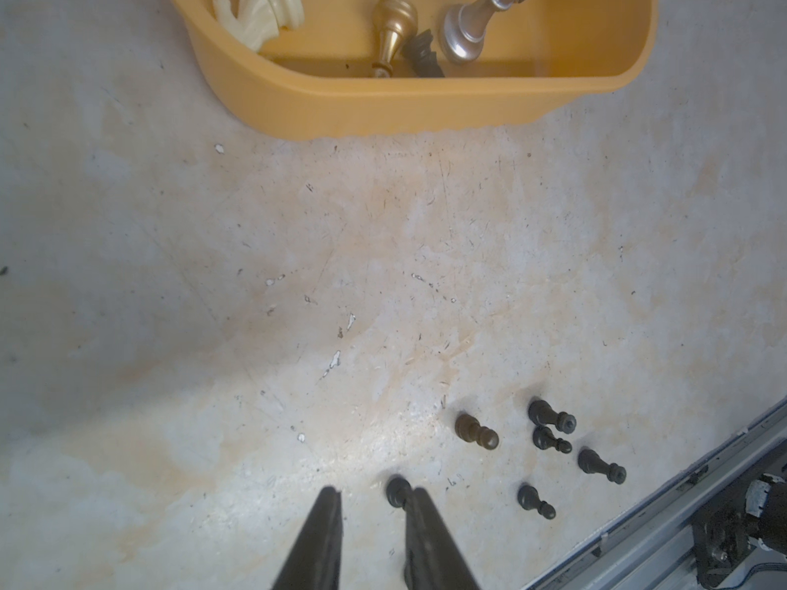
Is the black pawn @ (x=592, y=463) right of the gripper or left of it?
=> Right
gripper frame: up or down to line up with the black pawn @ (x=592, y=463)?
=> Down
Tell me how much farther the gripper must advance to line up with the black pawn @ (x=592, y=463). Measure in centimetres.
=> 11.0 centimeters
